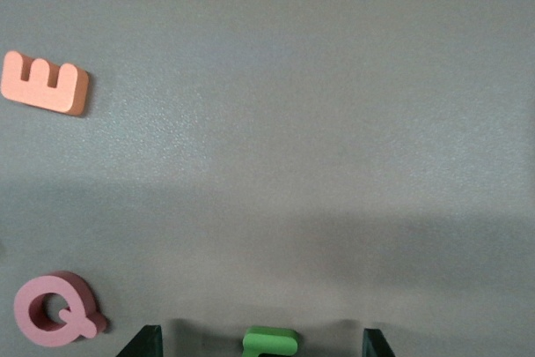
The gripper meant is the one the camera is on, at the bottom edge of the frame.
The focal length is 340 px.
**Question:** Are my fingertips within 2 cm of the small green letter at x=270, y=354? Return a boolean.
**Answer:** True

